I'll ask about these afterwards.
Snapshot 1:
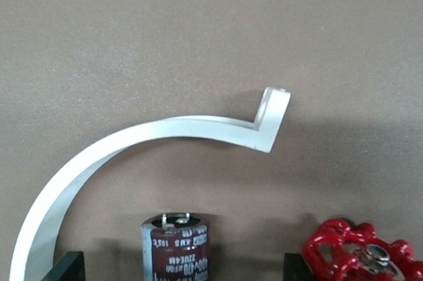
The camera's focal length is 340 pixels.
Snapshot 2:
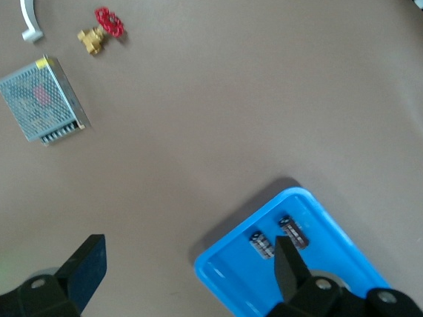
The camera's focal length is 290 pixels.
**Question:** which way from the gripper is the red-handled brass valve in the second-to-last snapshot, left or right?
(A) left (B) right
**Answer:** B

